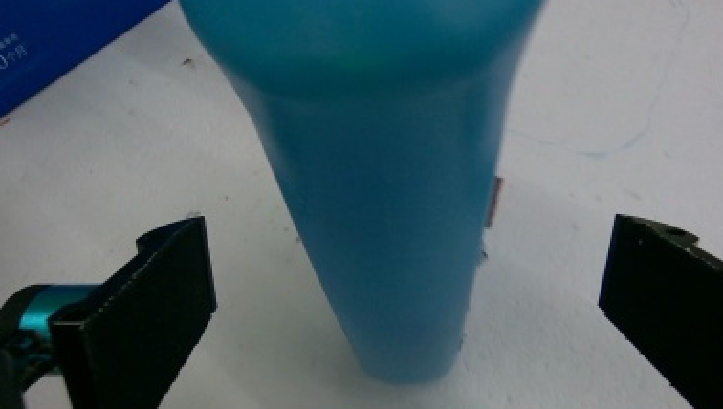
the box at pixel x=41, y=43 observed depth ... 11.7 in
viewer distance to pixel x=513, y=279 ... 7.4 in
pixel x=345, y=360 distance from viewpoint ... 6.9 in
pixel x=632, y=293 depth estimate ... 3.4 in
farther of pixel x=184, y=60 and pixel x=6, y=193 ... Pixel x=184, y=60
